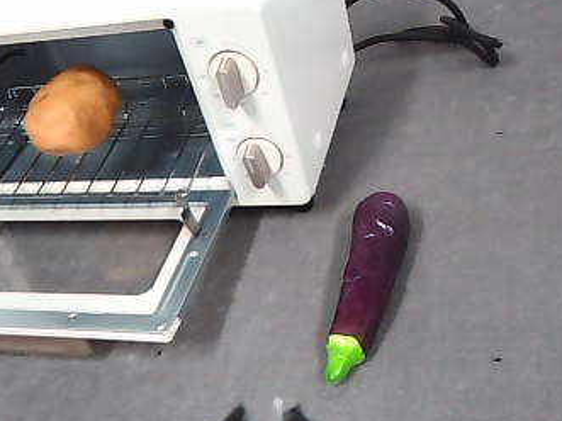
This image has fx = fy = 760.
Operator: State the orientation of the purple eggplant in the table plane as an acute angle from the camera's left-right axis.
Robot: around 74°
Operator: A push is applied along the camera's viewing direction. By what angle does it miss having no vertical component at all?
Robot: around 40°
